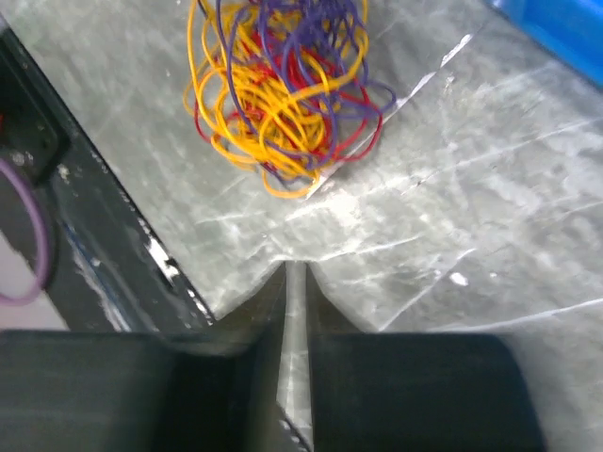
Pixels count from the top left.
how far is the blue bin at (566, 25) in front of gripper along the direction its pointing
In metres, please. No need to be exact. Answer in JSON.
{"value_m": 0.05}

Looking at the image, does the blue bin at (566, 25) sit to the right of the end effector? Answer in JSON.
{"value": true}

